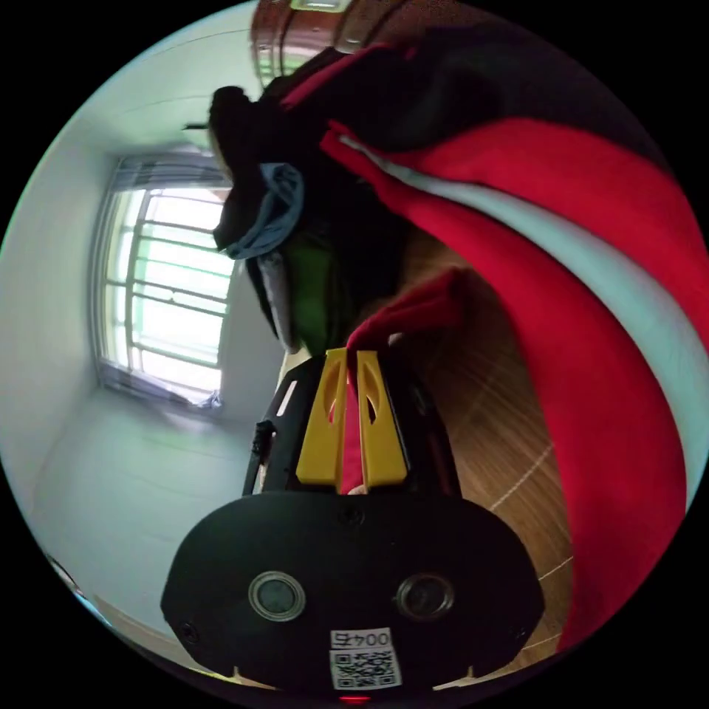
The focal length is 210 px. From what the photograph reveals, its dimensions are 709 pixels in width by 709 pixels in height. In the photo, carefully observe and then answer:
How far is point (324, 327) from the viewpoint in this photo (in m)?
0.492

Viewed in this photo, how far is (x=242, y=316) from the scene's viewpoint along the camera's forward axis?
181.9 centimetres

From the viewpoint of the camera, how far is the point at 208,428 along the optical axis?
6.454 ft

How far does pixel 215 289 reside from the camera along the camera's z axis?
1.635 meters

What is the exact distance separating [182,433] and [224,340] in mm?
1181

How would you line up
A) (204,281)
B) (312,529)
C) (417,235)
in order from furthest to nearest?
(204,281)
(417,235)
(312,529)

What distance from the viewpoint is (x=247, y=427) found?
2.317 m

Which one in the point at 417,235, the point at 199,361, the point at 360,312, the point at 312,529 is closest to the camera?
the point at 312,529

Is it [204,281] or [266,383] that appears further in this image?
[266,383]

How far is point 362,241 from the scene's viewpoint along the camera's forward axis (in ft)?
1.105

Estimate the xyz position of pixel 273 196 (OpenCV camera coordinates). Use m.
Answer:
(-0.154, -0.298, 0.289)

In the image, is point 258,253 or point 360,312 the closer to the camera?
point 258,253

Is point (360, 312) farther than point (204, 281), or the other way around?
point (204, 281)

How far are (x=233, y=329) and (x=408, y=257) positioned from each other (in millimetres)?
2037

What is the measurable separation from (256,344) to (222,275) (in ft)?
2.523

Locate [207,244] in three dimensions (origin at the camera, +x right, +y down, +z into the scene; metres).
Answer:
(-1.398, -1.074, 1.445)

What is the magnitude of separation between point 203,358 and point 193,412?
0.739m

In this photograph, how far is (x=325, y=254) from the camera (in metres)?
0.361

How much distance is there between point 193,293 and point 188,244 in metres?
0.488

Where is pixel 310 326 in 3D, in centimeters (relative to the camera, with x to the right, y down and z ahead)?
(-11.8, -8.4, 50.3)

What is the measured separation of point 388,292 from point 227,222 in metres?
0.341

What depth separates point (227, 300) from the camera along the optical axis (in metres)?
1.708

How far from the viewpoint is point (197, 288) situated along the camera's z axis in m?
1.566
